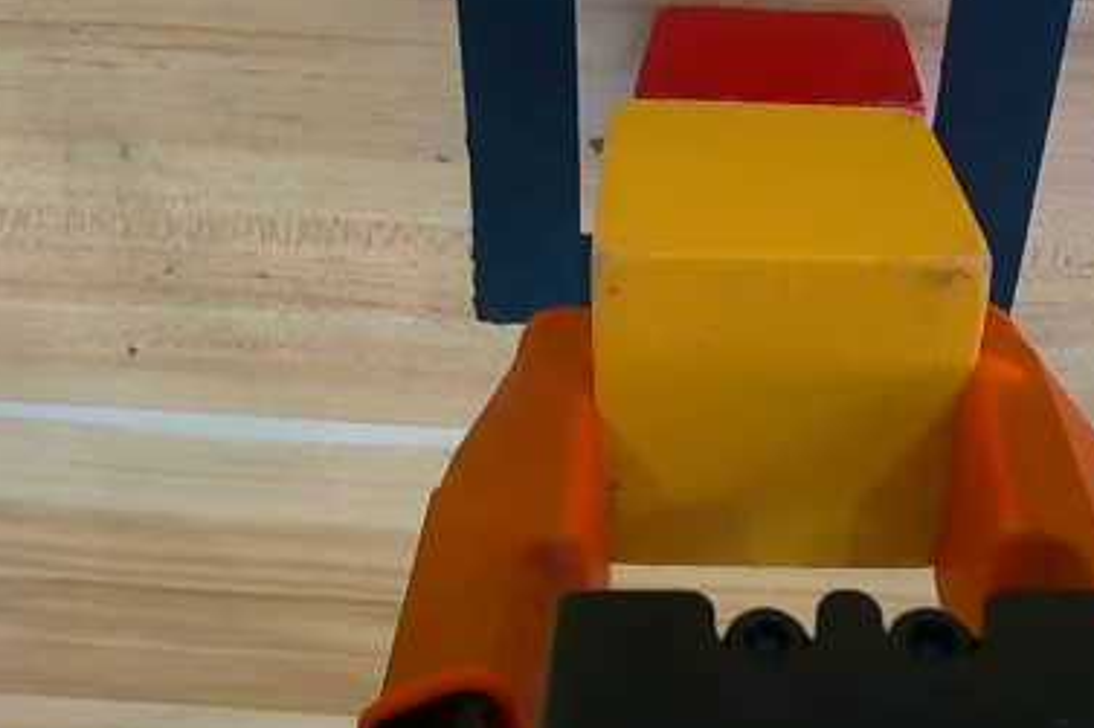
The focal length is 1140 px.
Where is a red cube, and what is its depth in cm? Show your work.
Location: (779, 62)
Endpoints: (644, 49), (913, 63)
Apparent size = √((913 − 644)² + (63 − 49)²) = 269 px
Actual size ≈ 4.1 cm
Distance = focal length × actual size ÷ apparent size = 1140 × 4.1 ÷ 269 = 17.4 cm
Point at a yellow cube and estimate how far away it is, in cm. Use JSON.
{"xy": [784, 314], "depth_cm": 11.7}
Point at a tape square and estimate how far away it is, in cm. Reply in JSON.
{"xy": [503, 27], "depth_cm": 19.2}
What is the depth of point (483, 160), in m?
0.20
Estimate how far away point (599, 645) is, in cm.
7.7
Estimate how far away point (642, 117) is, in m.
0.14
